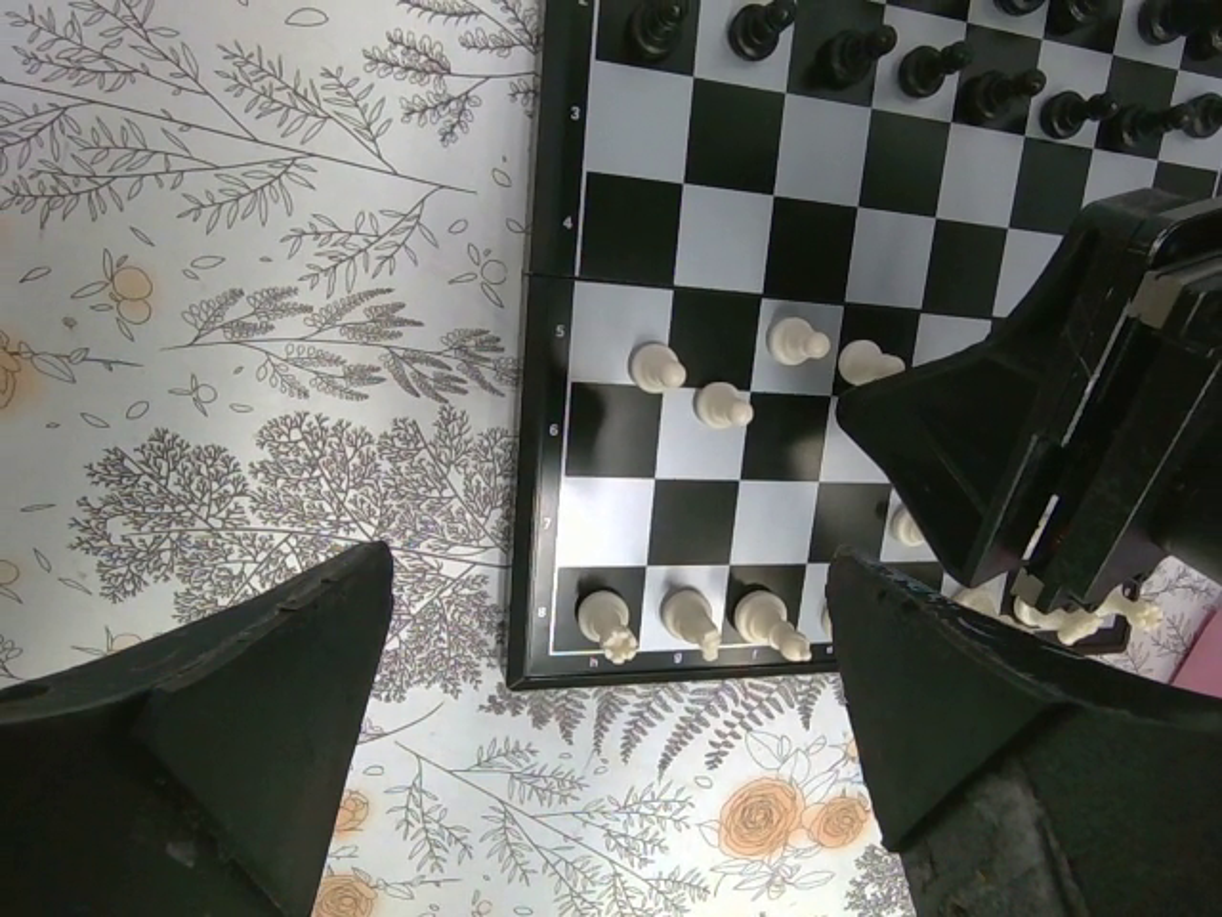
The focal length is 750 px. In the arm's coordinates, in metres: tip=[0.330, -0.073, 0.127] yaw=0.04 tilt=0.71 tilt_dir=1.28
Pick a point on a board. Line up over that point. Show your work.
Board: at (550, 383)
Spot straight below the gripper: (524, 465)
Gap right in the image ≈ 0.009 m
Gap up in the image ≈ 0.028 m
Image right, in the arm's axes = (cos(yaw), sin(yaw)) = (cos(0.04), sin(0.04)) = (0.999, 0.040)
Image up, in the arm's axes = (-sin(yaw), cos(yaw)) = (-0.040, 0.999)
Move = gap right × image right + gap up × image up = 0.009 × (0.999, 0.040) + 0.028 × (-0.040, 0.999) = (0.008, 0.028) m
Target = tip + move = (0.330, -0.073) + (0.008, 0.028) = (0.338, -0.045) m
Length of the move = √(0.008² + 0.028²) = 0.029 m
Lined up already (within 0.02 m)? 0.029 ≥ 0.02, so no
